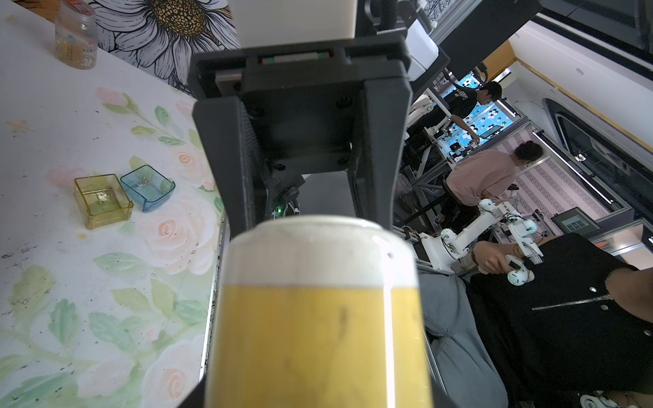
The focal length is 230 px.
Q: Give the depth of the spot at pixel (516, 263) relative to the camera.
A: Roughly 0.748 metres
Q: I wonder if the spot at pixel (586, 368) is further away from the camera than the spot at pixel (196, 209).
A: Yes
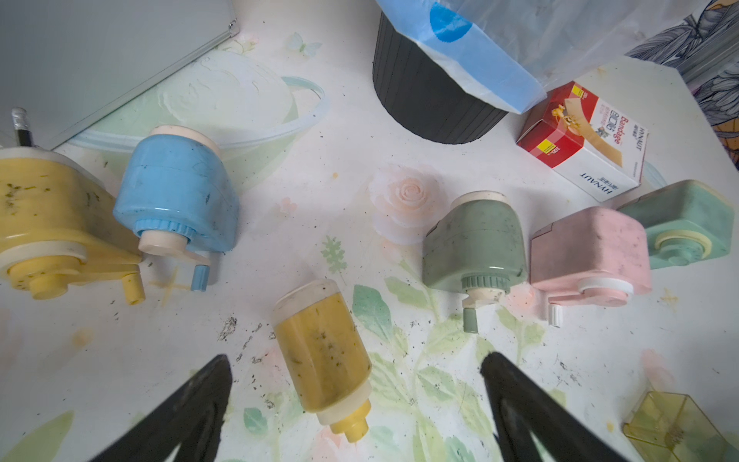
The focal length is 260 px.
Q: Give the depth of the spot at pixel (627, 100) relative to the camera.
A: Roughly 0.443 metres
Q: I wonder if the spot at pixel (310, 445) is further away from the camera than the spot at pixel (347, 176).
A: No
